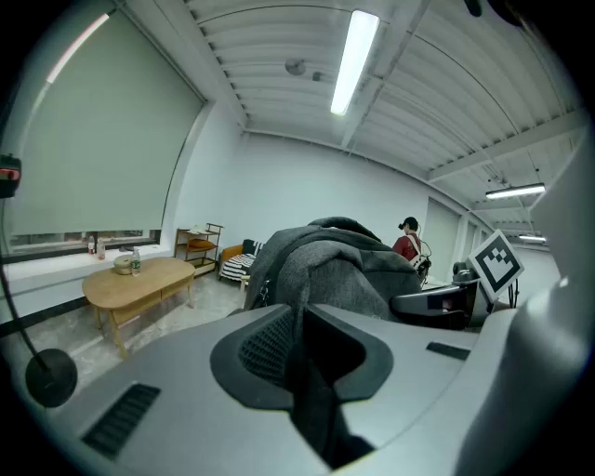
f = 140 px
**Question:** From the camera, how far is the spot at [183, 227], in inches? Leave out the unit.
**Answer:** 81.4

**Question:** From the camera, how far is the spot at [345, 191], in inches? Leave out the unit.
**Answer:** 120.8

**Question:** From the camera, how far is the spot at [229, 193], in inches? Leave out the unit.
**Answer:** 121.1

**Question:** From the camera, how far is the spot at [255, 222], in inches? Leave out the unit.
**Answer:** 122.4

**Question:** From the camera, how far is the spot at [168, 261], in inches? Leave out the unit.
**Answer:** 55.9

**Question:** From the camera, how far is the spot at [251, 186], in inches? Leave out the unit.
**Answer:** 121.0

